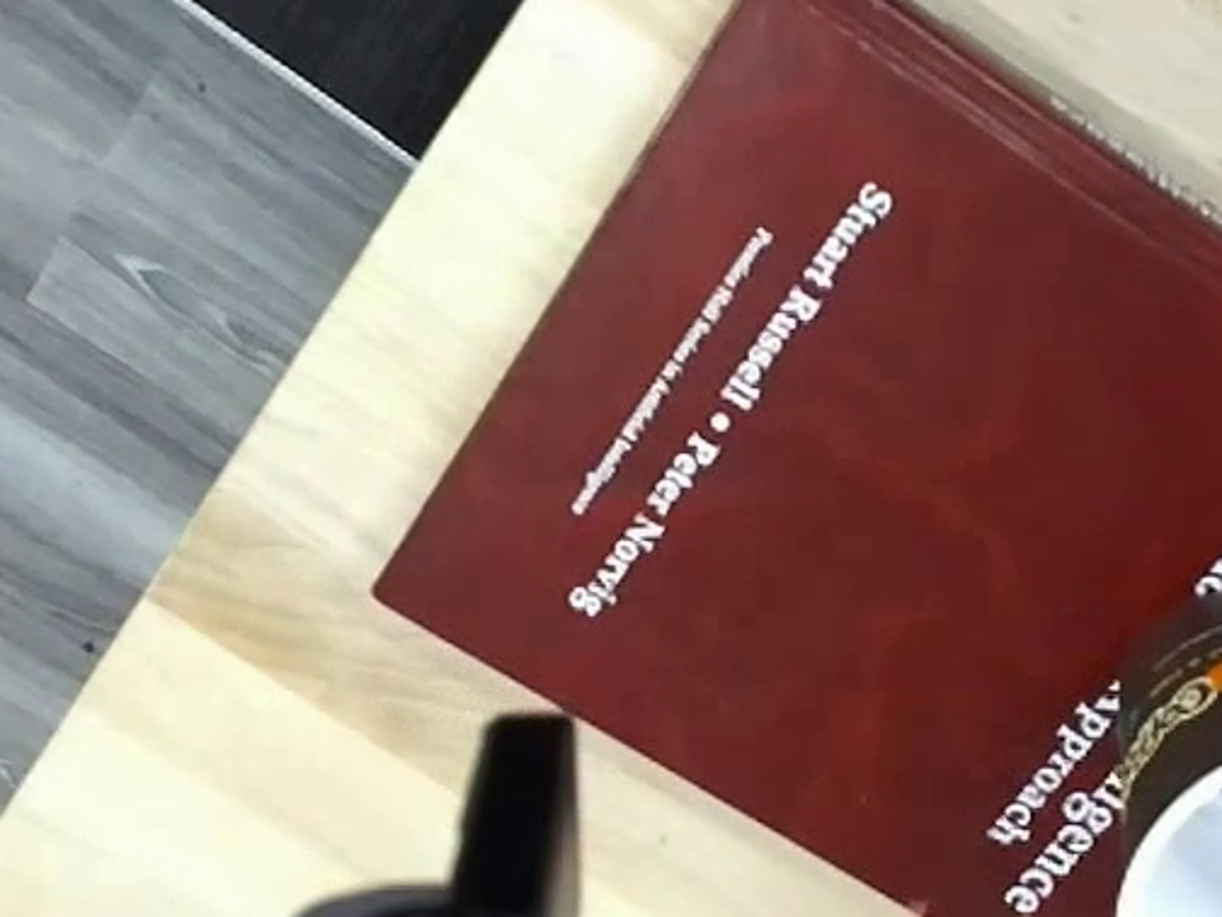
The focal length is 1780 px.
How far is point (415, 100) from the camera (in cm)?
130.6
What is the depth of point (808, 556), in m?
0.455
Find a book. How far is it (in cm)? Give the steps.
Location: (973, 474)
Edges: (775, 830), (1192, 204)
Size in pixels = sqrt((1192 - 775)**2 + (830 - 204)**2) = 752 px
Real size ~ 19.5 cm
Depth = focal length * real size / size in pixels = 1780 * 19.5 / 752 = 46.2 cm
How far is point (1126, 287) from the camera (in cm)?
42.3
